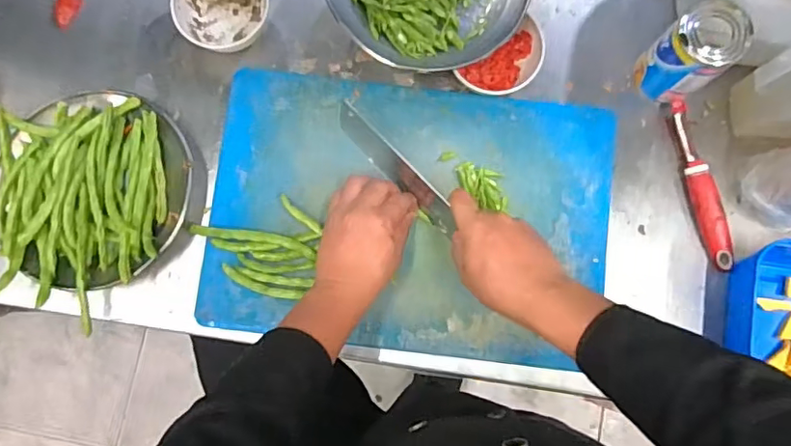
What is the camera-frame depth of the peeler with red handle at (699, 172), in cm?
63.1
